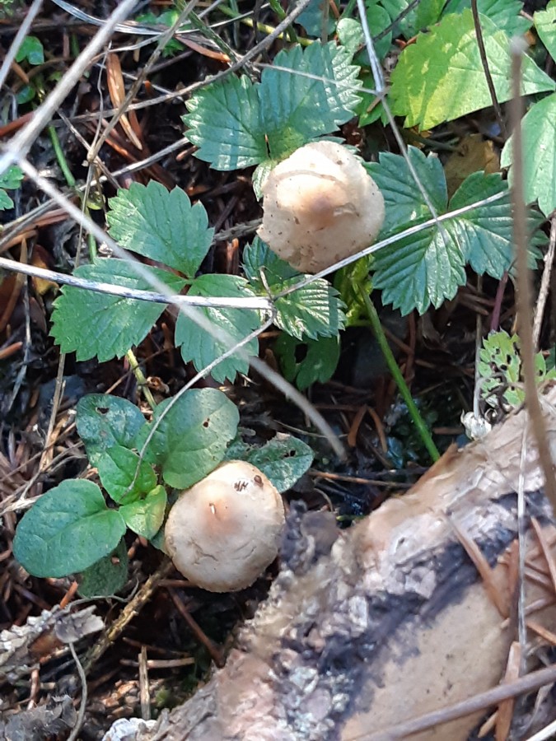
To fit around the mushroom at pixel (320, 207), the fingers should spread 3.0 cm.
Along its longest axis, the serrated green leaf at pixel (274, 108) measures 4.9 cm.
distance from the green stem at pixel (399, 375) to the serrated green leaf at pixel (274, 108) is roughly 7.9 cm
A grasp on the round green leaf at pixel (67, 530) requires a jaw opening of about 2.6 cm.
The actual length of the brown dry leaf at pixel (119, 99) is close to 2.9 cm.
